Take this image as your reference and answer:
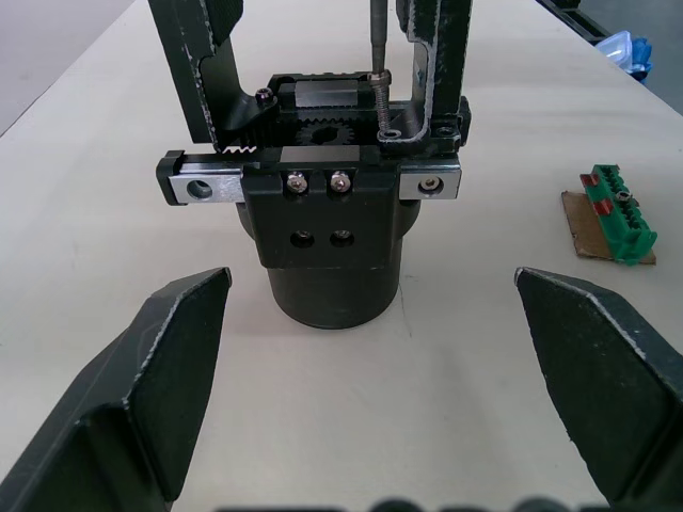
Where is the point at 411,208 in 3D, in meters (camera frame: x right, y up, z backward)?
(0.019, 0.012, -0.113)

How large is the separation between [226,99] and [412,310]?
9.1cm

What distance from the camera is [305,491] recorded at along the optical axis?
0.110 m

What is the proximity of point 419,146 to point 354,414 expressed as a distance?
78mm

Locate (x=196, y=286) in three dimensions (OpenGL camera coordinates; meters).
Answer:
(-0.027, -0.006, -0.080)

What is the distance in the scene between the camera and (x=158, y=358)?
6.3 centimetres

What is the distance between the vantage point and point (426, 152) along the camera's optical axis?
0.102 m

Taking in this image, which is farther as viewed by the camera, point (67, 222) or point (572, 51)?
point (572, 51)

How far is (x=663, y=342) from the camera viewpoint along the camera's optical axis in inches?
2.54

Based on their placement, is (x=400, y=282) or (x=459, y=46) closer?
(x=459, y=46)

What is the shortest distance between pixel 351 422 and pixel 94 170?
0.197 metres

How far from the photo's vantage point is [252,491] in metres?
0.111

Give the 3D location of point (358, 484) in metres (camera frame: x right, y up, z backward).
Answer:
(0.005, -0.061, -0.111)

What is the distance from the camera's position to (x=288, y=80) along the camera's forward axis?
4.98 inches

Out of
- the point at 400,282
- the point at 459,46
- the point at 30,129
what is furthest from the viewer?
the point at 30,129

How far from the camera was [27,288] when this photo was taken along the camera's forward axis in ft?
0.548

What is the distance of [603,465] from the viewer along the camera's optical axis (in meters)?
0.071

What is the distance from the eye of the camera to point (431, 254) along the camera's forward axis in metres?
0.168

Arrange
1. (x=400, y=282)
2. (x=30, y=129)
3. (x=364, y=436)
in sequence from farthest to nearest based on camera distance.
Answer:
(x=30, y=129), (x=400, y=282), (x=364, y=436)

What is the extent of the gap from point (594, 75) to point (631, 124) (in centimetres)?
6.4

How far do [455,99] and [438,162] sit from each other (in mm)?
15

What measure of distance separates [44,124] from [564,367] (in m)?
0.319

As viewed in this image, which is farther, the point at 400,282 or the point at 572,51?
the point at 572,51
